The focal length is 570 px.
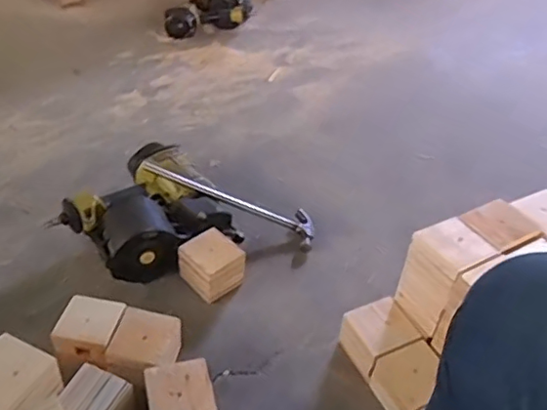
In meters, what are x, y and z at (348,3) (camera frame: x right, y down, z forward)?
(0.279, -0.756, 2.165)

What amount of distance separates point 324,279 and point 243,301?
0.176 m

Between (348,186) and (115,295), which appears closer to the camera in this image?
(115,295)

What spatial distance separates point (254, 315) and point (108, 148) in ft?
2.039

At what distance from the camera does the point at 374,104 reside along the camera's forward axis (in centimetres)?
177.3

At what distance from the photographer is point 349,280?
115.2 cm

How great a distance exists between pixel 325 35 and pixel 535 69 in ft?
2.419

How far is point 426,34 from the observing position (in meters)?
2.019

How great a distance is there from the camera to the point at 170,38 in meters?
1.882

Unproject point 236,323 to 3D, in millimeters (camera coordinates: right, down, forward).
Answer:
(-67, 215, 1035)

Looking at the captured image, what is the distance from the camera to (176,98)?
5.345 ft

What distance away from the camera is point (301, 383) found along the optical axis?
3.141ft

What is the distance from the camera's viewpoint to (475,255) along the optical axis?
0.860m

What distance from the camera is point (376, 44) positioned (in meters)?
1.942

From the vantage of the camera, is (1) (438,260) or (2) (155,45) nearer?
(1) (438,260)

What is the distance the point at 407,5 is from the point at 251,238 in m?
1.378

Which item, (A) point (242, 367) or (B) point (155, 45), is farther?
(B) point (155, 45)

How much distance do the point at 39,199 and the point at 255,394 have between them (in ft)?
2.174

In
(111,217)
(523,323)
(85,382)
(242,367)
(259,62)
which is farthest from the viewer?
(259,62)

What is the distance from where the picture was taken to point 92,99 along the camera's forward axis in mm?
1586

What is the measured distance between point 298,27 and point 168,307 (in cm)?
136.1

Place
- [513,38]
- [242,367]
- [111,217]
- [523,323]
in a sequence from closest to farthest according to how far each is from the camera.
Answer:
[523,323], [242,367], [111,217], [513,38]

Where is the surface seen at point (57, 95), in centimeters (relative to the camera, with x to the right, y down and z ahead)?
(-61.7, -31.4, 160.4)
